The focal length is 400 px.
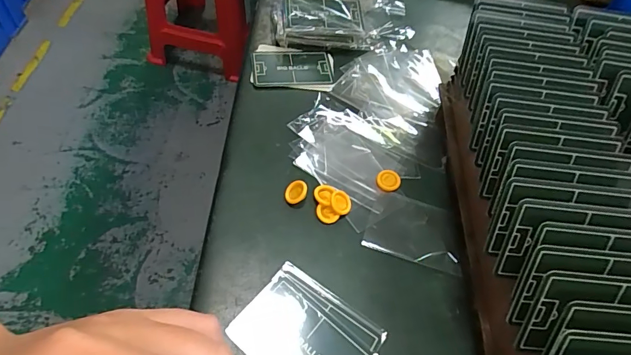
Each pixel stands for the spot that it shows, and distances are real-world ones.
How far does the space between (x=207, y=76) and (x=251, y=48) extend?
1156 millimetres

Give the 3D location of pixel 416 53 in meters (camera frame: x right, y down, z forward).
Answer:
(0.119, -0.145, 0.469)

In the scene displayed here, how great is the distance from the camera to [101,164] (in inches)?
48.08

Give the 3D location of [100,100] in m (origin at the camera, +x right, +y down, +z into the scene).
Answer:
(-0.748, -0.268, 1.394)

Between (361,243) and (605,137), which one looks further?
(361,243)

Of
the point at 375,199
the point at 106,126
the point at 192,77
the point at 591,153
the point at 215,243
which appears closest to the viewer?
the point at 591,153

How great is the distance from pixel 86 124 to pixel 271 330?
4.272 ft

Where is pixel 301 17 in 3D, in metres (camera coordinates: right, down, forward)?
(-0.016, -0.173, 0.431)

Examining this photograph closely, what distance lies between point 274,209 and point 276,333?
101 millimetres

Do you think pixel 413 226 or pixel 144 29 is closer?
pixel 413 226

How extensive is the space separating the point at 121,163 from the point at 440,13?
40.99 inches

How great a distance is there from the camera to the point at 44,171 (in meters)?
1.195

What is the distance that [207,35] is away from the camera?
1.421 m

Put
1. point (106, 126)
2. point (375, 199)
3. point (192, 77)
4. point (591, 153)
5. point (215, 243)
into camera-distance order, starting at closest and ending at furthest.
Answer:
point (591, 153) → point (215, 243) → point (375, 199) → point (106, 126) → point (192, 77)

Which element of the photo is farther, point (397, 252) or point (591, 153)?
point (397, 252)

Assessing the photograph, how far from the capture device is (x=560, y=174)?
24.1cm

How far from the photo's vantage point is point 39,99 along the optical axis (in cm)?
136.9

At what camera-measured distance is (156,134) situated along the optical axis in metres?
1.320

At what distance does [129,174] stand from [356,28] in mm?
990

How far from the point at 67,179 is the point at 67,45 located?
0.673m

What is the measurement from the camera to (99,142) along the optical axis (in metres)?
1.276

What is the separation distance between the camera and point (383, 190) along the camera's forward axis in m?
0.351

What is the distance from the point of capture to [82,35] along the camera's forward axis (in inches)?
62.57
